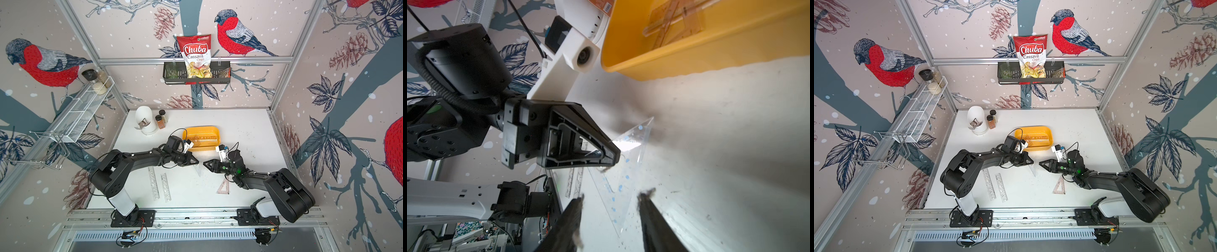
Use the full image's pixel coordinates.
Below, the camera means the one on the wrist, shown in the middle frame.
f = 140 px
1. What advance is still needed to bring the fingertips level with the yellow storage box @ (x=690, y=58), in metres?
About 0.075 metres
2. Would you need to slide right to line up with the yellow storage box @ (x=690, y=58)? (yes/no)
Yes
